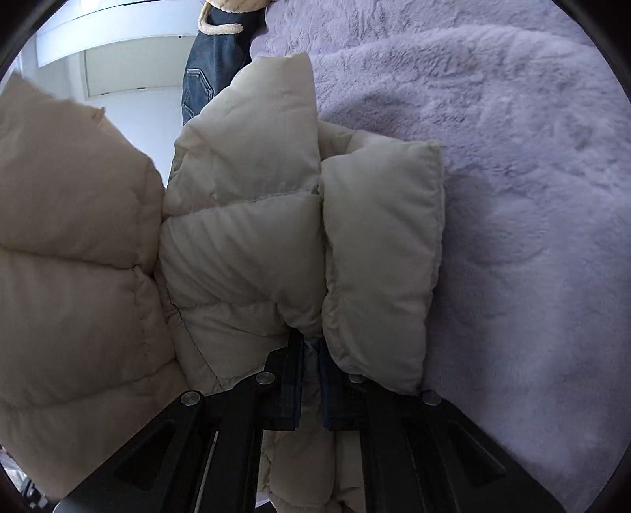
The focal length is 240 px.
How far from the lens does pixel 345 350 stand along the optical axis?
0.081 m

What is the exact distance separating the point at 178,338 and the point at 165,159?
2164mm

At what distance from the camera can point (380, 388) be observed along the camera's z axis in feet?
0.242

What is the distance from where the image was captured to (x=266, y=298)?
0.099 meters

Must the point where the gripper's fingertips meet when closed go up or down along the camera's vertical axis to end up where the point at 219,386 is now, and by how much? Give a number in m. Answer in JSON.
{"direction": "down", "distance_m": 0.023}

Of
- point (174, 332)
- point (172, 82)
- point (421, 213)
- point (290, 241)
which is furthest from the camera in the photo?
point (172, 82)

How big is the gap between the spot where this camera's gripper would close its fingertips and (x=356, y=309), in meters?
0.061

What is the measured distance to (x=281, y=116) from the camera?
0.271 ft

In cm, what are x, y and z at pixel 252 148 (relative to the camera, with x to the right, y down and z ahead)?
(-2.2, -4.7, 8.6)

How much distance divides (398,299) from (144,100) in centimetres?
283.9

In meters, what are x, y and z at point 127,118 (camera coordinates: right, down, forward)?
(-1.737, -1.447, 1.496)

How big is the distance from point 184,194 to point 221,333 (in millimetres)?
69

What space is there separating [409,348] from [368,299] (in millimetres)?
21

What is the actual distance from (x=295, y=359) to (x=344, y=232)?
0.051 metres

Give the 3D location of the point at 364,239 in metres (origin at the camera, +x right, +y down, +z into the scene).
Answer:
(0.016, -0.009, 0.069)

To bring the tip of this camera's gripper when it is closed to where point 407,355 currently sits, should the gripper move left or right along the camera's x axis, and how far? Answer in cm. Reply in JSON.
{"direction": "right", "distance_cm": 3.0}

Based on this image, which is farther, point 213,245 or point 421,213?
point 213,245

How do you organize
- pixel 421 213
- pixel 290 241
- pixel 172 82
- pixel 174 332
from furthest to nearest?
pixel 172 82, pixel 174 332, pixel 290 241, pixel 421 213

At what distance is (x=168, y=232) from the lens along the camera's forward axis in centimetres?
10.8

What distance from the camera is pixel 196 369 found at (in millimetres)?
114

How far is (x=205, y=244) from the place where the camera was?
0.096 m

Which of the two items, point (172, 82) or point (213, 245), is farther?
point (172, 82)

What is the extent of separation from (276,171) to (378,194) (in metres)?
0.041

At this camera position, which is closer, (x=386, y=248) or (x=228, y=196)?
(x=386, y=248)

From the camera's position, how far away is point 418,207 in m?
0.060

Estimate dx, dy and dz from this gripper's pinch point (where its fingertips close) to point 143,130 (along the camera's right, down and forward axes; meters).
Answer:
(-1.522, -1.306, 1.446)

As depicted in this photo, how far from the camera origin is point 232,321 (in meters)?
0.105
